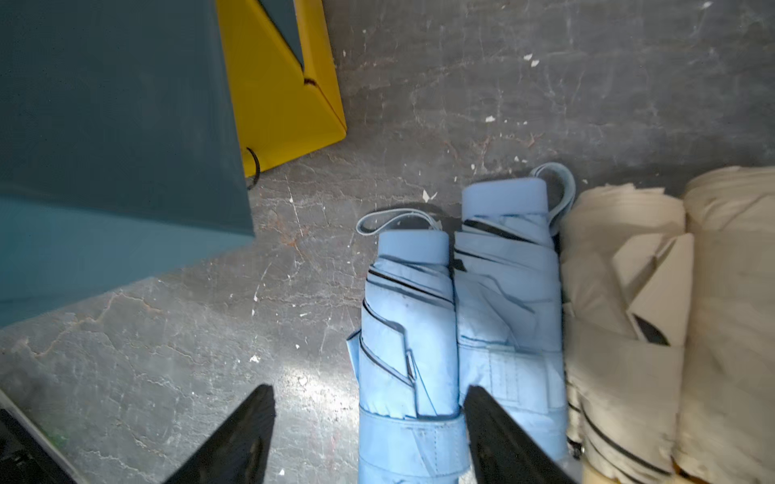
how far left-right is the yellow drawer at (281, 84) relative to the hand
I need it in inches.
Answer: Close to 2.6 inches left.
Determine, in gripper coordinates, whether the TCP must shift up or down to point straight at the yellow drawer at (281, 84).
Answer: You'd move up.
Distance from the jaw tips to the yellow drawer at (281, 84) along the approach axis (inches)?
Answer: Around 5.3 inches to go.
